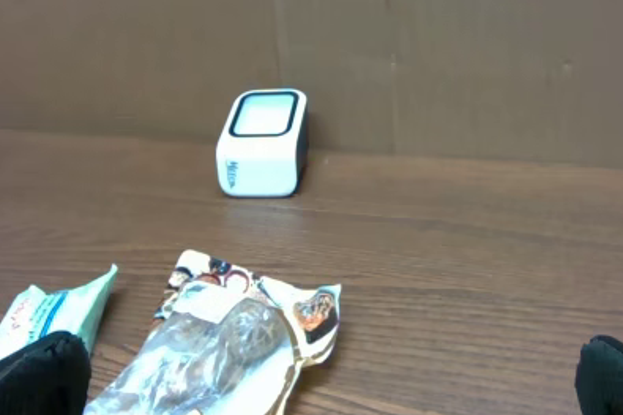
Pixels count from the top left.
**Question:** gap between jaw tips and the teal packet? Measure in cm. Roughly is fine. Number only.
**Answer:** 34

